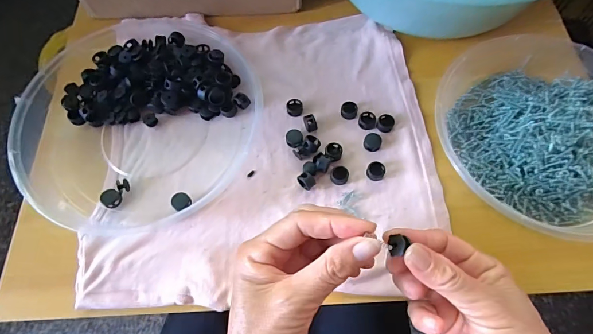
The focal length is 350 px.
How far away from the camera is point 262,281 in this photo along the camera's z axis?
8.26 inches

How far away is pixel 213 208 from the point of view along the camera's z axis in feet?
1.080

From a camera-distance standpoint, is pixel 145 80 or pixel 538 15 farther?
pixel 538 15

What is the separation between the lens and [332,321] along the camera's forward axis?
390 mm

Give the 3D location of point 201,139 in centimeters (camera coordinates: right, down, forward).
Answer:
(-9.9, -2.8, 35.9)

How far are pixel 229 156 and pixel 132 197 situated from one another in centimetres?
10.0

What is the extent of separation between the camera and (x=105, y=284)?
0.979 ft

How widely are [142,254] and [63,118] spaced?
0.174 meters

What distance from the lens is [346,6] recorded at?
416mm

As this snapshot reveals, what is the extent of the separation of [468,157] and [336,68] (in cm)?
16.6

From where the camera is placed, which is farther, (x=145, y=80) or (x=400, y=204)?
(x=145, y=80)

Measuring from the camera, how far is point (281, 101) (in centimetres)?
37.1

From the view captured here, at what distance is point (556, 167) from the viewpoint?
0.991ft

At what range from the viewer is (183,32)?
0.384m

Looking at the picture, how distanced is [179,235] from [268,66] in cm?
20.2

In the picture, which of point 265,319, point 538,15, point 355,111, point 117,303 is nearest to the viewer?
point 265,319

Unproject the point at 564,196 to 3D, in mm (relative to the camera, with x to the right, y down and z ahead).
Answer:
(235, 26, 303)

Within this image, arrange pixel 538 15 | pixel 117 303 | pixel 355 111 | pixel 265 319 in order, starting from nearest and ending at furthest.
1. pixel 265 319
2. pixel 117 303
3. pixel 355 111
4. pixel 538 15

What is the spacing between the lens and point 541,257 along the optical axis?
0.378m

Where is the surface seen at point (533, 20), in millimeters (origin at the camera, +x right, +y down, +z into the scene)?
(275, -170, 402)

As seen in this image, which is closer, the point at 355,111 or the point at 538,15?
the point at 355,111

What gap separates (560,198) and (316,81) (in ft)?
0.839

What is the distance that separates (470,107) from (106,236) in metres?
0.375
